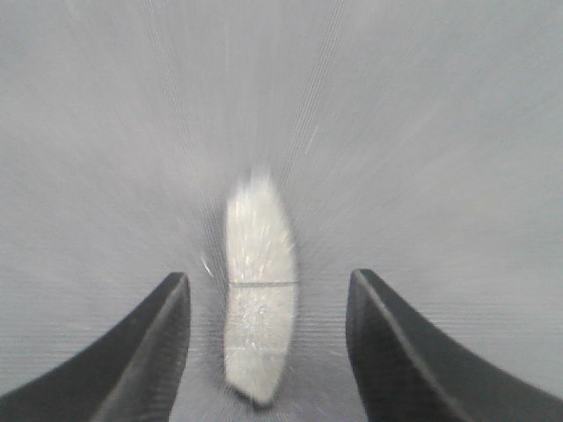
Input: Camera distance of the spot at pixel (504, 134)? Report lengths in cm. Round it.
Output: 28 centimeters
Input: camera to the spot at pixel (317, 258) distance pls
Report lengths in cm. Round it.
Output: 26 centimeters
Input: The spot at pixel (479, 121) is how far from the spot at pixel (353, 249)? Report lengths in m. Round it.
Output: 0.12 meters
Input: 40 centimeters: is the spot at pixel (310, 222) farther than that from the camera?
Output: No
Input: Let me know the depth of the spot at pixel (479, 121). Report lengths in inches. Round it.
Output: 11 inches
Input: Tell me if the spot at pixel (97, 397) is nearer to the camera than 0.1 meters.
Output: Yes
